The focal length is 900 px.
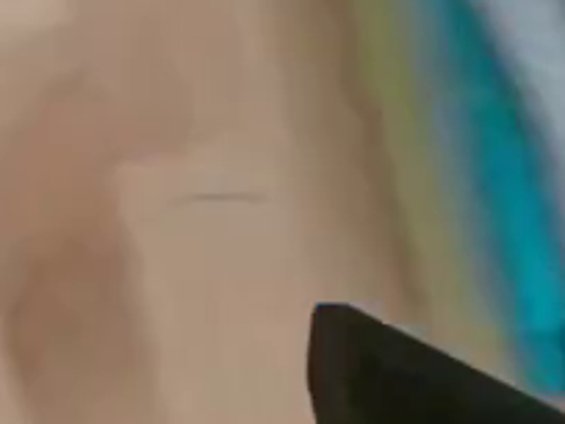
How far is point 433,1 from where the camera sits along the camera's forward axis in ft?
0.743

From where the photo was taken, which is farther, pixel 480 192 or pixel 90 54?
pixel 90 54

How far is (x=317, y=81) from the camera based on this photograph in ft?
0.969

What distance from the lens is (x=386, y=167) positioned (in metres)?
0.305

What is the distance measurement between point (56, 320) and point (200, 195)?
6.1 cm

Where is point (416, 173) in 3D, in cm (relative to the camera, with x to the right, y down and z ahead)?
(3.9, -1.2, 29.0)

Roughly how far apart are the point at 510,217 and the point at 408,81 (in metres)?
0.061

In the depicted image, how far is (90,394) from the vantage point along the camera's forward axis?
0.290 m

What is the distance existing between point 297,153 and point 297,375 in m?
0.073

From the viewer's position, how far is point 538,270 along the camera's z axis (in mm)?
228

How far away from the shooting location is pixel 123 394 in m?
0.293

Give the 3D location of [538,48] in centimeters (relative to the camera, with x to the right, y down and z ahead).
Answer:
(5.5, -3.7, 22.0)

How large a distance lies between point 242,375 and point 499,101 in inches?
4.98

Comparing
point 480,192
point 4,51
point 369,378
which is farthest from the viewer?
point 4,51

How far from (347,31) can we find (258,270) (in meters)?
0.080

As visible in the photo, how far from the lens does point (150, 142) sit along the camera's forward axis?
0.933 feet

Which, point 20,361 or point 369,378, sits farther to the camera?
point 20,361

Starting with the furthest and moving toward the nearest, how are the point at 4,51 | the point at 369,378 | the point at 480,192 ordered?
the point at 4,51 > the point at 480,192 > the point at 369,378

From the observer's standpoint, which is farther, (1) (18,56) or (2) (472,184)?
(1) (18,56)

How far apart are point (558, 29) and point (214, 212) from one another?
0.117 meters

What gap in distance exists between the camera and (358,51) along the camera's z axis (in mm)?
297

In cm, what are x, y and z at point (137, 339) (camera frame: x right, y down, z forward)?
(-4.7, 4.1, 29.2)

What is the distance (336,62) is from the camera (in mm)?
296
